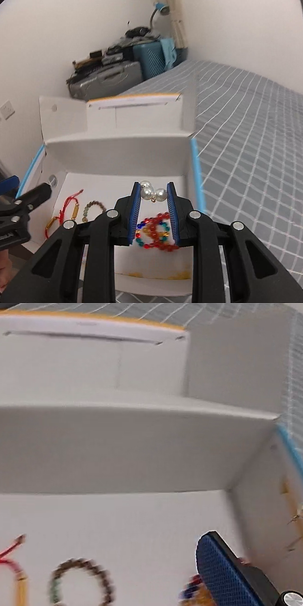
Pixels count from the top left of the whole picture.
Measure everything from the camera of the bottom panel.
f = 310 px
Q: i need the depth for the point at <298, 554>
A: Roughly 25.7 centimeters.
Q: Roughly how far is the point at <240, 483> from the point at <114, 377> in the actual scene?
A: Roughly 24.0 centimeters.
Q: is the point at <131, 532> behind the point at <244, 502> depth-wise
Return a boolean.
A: False
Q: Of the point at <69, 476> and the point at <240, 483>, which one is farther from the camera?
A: The point at <240, 483>.
